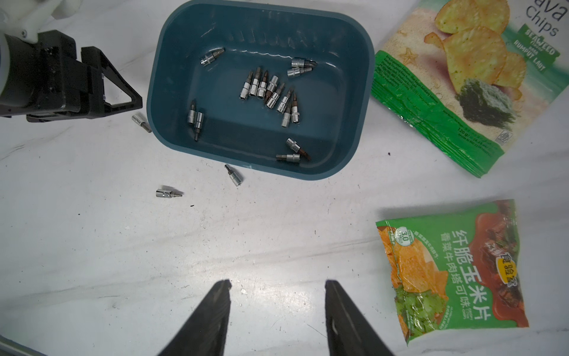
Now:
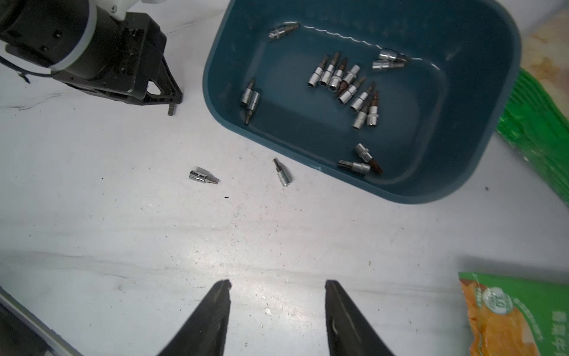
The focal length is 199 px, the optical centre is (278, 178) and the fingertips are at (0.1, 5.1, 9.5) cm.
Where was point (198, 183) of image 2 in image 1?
[165, 199]
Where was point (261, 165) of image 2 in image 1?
[216, 172]
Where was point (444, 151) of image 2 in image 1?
[347, 132]
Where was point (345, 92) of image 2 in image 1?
[270, 99]
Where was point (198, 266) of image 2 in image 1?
[179, 269]
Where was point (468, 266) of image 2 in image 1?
[385, 216]
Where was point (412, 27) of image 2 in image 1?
[307, 40]
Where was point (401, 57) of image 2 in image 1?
[308, 63]
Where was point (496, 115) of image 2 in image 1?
[366, 96]
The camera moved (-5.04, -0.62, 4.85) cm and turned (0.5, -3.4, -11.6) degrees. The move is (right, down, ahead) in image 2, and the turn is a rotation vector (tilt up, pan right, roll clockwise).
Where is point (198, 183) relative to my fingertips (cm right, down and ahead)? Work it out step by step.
Match in image 1: (165, 199)
Lens distortion: small
With the camera's turn undone = (165, 199) rotated by (-0.5, 3.4, 11.6) degrees = (178, 179)
Disparity in x = 178 - 198 = -20 px
Pixels from centre = 178 - 278 = -100 px
Depth = (focal length * move right - pixels from centre * move ahead) / disparity = (199 * (-5.04) - (-100) * 4.85) / (-20) = (-1002.96 - (-485)) / (-20) = -517.96 / (-20) = 25.9 cm
Right of the camera = (x - centre x) * depth / focal length = (198 - 278) * 25.9 / 199 = -10.4 cm
Down from the camera = (y - centre y) * depth / focal length = (183 - 178) * 25.9 / 199 = 0.7 cm
From the fingertips = (right, down, depth) - fingertips = (-10.4, 0.7, 25.9) - (0.1, 5.1, 9.5) = (-10.5, -4.4, 16.4) cm
Would closing now pinch that exact spot? no
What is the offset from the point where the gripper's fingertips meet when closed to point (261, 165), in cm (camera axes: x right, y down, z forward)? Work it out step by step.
Match in image 1: (216, 172)
Lens distortion: small
With the camera's turn undone = (216, 172) rotated by (-0.5, 3.4, 11.6) degrees = (231, 163)
Disparity in x = 231 - 261 = -30 px
Pixels from centre = 231 - 278 = -47 px
Depth = (focal length * move right - pixels from centre * move ahead) / disparity = (199 * (-5.04) - (-47) * 4.85) / (-30) = (-1002.96 - (-227.95)) / (-30) = -775.01 / (-30) = 25.8 cm
Right of the camera ~ -2.2 cm
Down from the camera ~ -1.5 cm
From the fingertips = (right, down, depth) - fingertips = (-2.2, -1.5, 25.8) - (0.1, 5.1, 9.5) = (-2.3, -6.6, 16.3) cm
Would closing now pinch that exact spot? no
